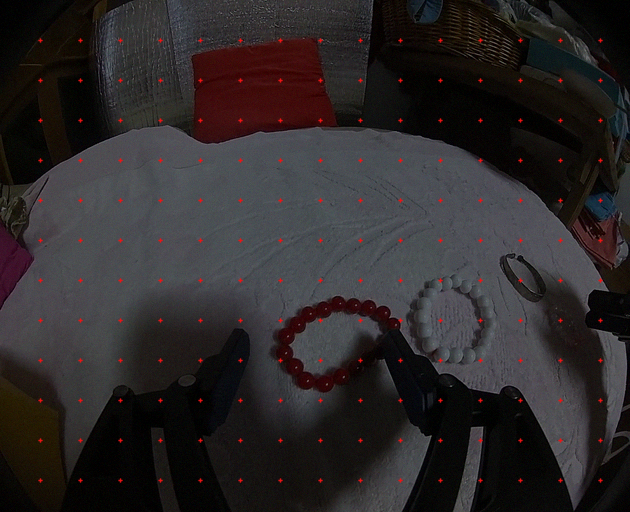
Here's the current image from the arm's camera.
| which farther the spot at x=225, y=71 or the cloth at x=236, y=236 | spot at x=225, y=71 |
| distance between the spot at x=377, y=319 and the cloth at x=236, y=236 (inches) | 5.1 |
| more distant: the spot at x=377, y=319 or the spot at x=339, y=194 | spot at x=339, y=194 |
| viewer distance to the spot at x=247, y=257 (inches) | 6.9 |
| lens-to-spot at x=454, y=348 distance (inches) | 4.9 |
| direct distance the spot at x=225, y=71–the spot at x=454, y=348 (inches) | 31.8 |
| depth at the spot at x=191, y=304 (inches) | 5.8 |
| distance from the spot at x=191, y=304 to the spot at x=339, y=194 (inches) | 6.9 |
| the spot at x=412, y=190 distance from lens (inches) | 10.2 |
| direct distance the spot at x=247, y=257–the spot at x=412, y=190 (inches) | 8.0 |
